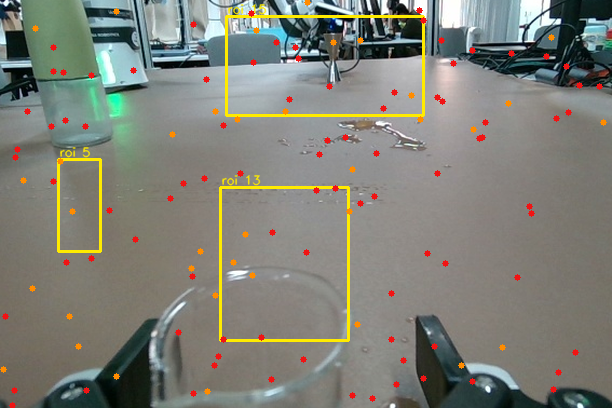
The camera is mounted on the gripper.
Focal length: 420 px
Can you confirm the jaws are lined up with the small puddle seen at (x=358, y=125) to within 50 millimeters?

No.

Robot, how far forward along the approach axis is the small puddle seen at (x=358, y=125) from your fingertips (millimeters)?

Approx. 427 millimeters.

